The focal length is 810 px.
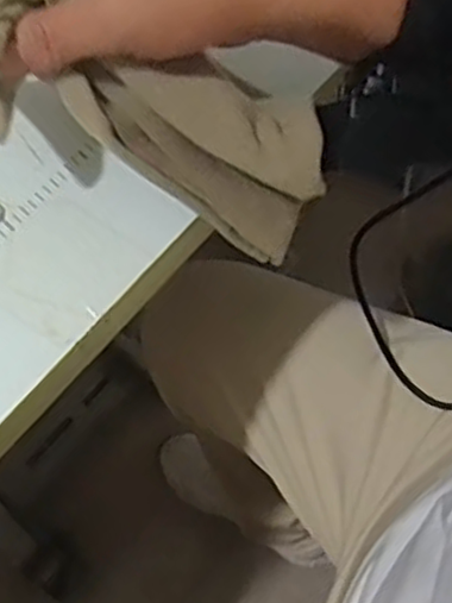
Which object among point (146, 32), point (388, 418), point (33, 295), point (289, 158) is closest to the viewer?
point (146, 32)

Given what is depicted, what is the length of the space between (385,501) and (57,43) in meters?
0.376

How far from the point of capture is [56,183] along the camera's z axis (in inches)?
15.31

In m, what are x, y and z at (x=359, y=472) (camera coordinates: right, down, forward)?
(0.094, 0.121, 0.570)

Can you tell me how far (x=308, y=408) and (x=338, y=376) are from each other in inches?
1.34

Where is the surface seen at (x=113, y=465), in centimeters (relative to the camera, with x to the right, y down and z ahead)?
(-15.5, 22.6, 109.8)

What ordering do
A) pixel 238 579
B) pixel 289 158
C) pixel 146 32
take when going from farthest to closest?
pixel 238 579, pixel 289 158, pixel 146 32

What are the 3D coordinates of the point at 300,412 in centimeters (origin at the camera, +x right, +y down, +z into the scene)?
(5.5, 8.3, 60.6)

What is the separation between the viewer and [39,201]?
38.6 centimetres

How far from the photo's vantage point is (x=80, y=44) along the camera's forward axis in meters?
0.304

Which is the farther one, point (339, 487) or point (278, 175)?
point (339, 487)

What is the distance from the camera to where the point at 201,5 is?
29.2 centimetres

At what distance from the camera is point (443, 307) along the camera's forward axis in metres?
1.086

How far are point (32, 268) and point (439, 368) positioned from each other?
314mm

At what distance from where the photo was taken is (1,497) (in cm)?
95.5

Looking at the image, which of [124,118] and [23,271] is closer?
[124,118]

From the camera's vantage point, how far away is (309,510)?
607mm

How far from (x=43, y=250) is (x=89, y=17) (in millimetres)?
118

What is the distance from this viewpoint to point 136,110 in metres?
0.335

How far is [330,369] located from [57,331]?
0.280 metres

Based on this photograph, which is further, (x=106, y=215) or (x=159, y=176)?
(x=106, y=215)

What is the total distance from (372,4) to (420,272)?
31.68 inches

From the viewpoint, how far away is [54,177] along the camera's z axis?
0.390 meters
